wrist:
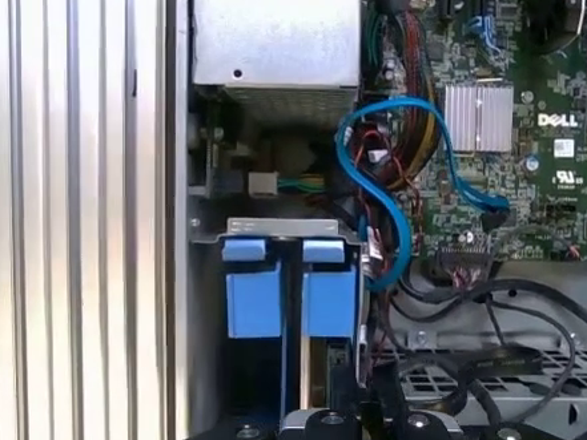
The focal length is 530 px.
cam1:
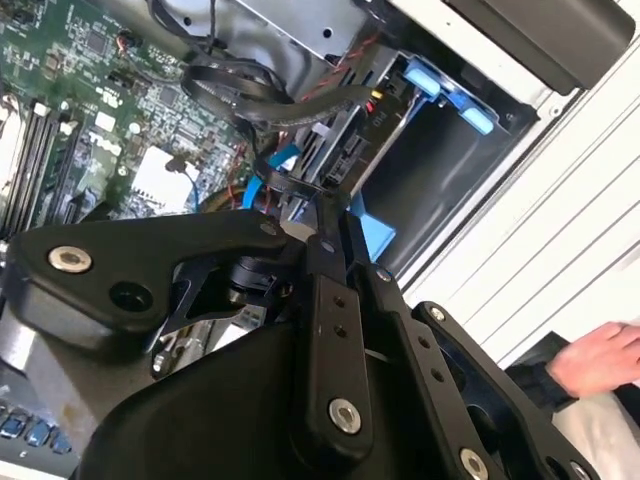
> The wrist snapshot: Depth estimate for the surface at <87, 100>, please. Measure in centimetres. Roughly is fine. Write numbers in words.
thirty-seven centimetres
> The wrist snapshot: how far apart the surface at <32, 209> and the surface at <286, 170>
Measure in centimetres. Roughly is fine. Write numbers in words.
eighteen centimetres
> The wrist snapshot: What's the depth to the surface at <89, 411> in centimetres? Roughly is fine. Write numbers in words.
thirty-seven centimetres
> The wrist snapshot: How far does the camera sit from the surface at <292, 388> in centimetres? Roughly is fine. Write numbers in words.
twenty-four centimetres
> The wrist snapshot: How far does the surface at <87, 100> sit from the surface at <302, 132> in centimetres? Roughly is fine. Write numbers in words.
fifteen centimetres
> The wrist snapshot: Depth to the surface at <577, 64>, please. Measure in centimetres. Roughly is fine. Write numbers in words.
thirty-three centimetres
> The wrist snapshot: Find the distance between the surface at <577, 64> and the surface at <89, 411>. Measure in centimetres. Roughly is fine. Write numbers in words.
forty-one centimetres
